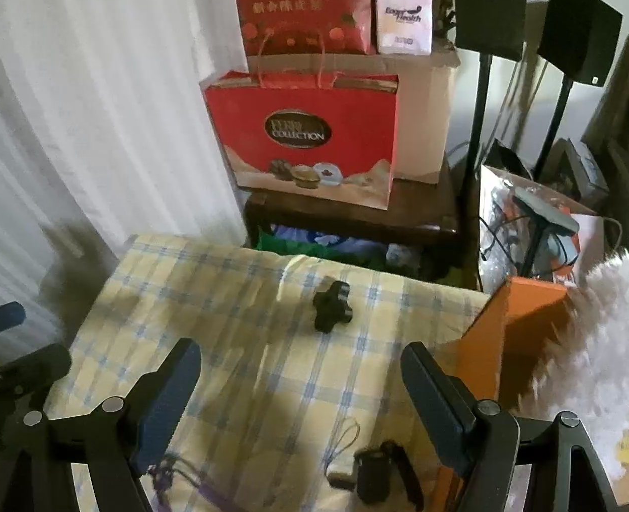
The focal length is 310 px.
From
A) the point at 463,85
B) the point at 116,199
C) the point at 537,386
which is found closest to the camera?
the point at 537,386

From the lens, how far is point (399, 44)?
432 mm

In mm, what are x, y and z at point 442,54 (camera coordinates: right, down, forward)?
(233, -360, 437)

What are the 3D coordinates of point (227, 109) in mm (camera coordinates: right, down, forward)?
(-150, -256, 484)

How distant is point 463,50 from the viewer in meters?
0.604

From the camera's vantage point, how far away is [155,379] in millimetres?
78

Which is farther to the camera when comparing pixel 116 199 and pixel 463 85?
pixel 463 85

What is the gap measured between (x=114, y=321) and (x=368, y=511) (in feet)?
0.969

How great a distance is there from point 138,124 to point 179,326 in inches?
10.24

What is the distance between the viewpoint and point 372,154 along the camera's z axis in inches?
18.99

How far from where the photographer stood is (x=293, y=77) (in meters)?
0.441

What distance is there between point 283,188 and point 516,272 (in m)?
0.454

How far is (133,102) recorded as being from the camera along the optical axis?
0.984 feet

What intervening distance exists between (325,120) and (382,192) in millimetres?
169

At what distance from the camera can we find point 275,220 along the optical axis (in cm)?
63.4

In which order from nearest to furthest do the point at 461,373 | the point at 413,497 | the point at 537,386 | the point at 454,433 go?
the point at 454,433
the point at 537,386
the point at 413,497
the point at 461,373

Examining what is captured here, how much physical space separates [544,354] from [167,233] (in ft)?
1.602

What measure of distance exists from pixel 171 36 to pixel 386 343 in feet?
1.394

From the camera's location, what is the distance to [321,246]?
0.655 meters

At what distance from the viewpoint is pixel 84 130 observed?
0.799ft

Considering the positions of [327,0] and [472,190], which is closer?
[327,0]

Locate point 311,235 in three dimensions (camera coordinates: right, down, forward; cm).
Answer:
(-0.6, -4.7, 69.5)

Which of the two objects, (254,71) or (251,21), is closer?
(251,21)
